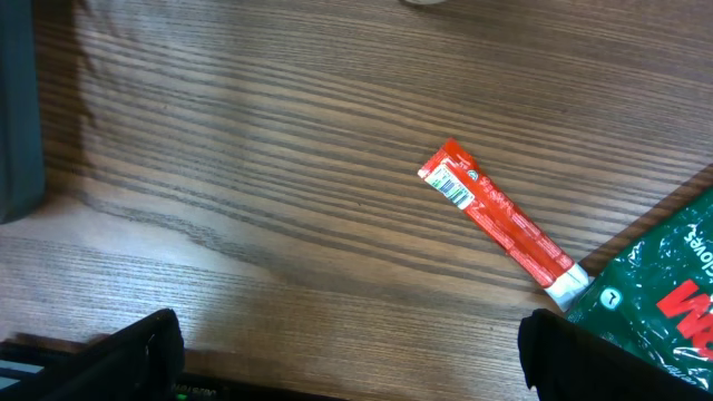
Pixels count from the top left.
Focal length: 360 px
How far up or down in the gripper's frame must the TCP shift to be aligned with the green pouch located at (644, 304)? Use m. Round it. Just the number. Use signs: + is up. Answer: -0.10
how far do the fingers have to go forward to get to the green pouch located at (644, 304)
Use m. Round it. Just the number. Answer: 0.12
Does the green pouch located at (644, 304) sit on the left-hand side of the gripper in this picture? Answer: No
